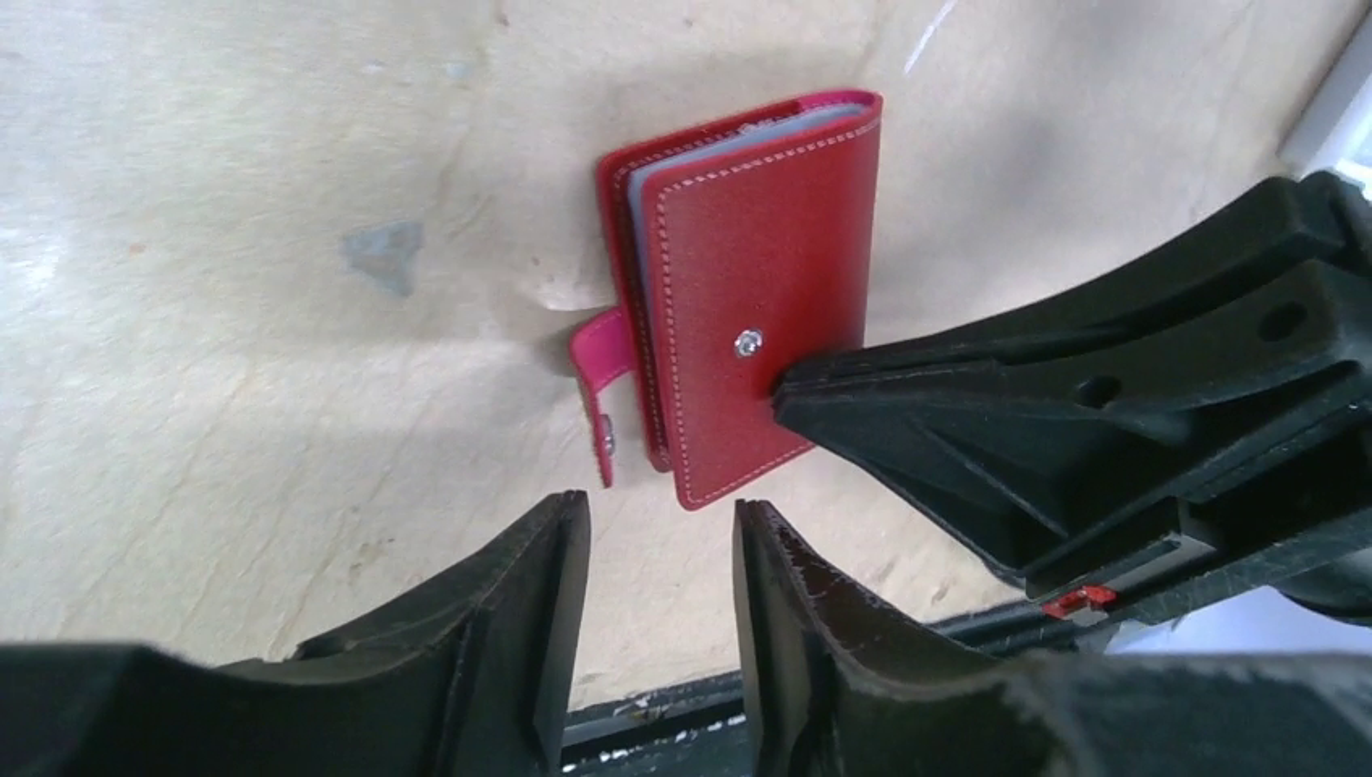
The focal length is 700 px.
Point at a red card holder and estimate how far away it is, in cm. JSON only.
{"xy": [735, 225], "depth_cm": 16.3}
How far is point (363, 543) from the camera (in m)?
0.188
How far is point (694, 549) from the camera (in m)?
0.264
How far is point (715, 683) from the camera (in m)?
0.324
